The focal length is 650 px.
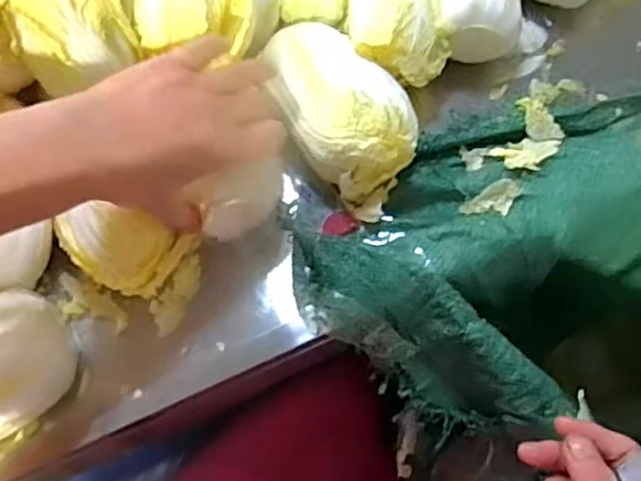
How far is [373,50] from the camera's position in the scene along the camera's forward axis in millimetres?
465

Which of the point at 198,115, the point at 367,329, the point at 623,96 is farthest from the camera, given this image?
the point at 623,96

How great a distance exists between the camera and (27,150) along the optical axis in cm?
30.9

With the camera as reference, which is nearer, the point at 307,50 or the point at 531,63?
the point at 307,50

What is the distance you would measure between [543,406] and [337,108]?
0.25 m

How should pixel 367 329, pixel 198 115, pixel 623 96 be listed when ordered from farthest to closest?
1. pixel 623 96
2. pixel 367 329
3. pixel 198 115

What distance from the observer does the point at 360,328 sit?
43.7 centimetres

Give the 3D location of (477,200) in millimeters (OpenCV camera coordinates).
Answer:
(112, -29, 470)

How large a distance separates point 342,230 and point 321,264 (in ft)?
0.12

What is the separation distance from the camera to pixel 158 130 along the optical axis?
0.36 metres

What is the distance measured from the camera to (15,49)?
0.40 meters

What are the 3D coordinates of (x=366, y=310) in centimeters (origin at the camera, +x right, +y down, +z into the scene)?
(3.1, 4.6, 43.4)

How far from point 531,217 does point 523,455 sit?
0.522 feet

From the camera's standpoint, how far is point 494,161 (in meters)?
0.49

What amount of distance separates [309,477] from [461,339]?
0.25m

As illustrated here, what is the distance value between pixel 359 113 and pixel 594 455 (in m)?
0.26

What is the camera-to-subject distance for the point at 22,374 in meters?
0.39

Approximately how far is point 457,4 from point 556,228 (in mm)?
181

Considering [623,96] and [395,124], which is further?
[623,96]

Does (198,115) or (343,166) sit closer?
(198,115)

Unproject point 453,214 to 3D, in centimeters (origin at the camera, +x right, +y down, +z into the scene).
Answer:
(9.6, -1.9, 47.2)

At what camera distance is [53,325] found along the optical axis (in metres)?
0.40

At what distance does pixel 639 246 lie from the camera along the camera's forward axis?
0.53 metres
